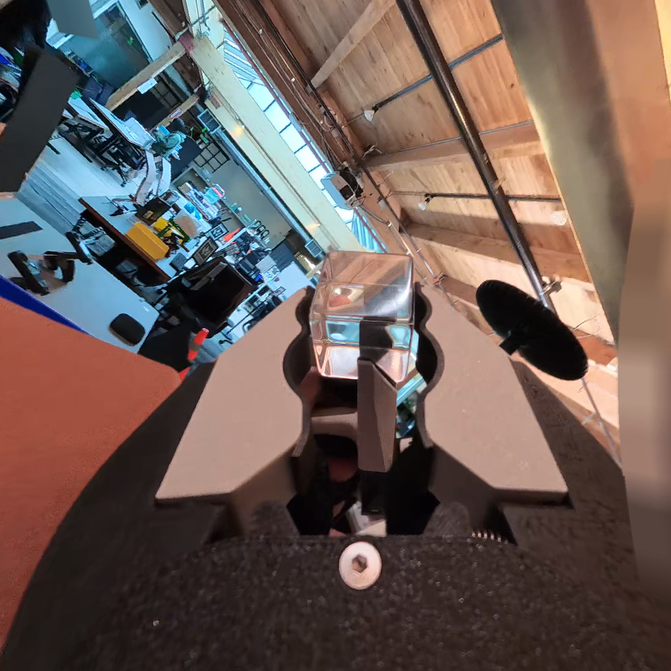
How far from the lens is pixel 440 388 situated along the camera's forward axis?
83 millimetres

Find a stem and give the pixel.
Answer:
(530, 332)

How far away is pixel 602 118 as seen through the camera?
1.06 m

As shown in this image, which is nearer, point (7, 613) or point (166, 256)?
point (7, 613)

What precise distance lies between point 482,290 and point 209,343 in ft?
13.64

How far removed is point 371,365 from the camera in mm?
131

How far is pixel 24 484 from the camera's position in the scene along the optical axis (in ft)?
0.53

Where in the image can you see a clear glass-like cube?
[364, 309]

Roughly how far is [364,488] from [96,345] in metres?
0.19

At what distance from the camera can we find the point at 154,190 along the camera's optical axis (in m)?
3.67

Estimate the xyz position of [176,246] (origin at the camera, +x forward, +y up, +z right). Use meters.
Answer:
(3.214, 0.796, -1.368)

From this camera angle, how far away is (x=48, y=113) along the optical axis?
1.18m

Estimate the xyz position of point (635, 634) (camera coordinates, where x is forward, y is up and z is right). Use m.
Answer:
(0.044, -0.039, 0.039)

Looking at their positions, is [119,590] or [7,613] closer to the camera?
[119,590]

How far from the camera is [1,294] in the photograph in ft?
1.91

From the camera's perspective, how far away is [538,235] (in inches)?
126.06

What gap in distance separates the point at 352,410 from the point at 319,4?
4.77 m

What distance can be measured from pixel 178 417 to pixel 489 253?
425.7cm

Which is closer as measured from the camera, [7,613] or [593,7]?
[7,613]
